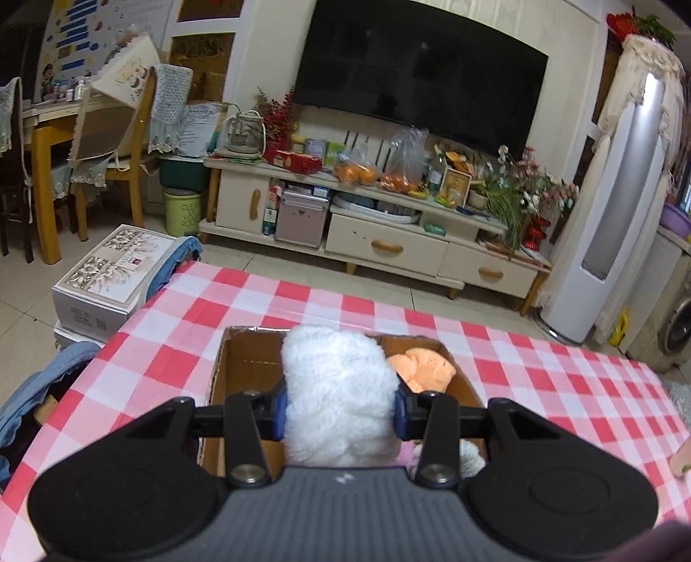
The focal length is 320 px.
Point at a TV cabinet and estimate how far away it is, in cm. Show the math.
Pixel: (380, 233)
Edge pixels: (365, 266), (382, 191)
Size in pixels = sqrt((382 - 365)^2 + (266 - 191)^2) = 77 px
Actual size: about 32.3 cm
Distance = focal length * actual size / size in pixels = 320 * 32.3 / 77 = 134.2 cm
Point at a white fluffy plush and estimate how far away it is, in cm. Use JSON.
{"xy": [337, 389], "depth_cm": 11.3}
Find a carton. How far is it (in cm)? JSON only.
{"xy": [108, 272], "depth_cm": 40.8}
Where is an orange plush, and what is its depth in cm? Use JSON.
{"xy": [426, 368], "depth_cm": 24.6}
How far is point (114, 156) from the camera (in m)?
1.005
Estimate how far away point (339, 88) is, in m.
1.187
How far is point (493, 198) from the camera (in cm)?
132.6
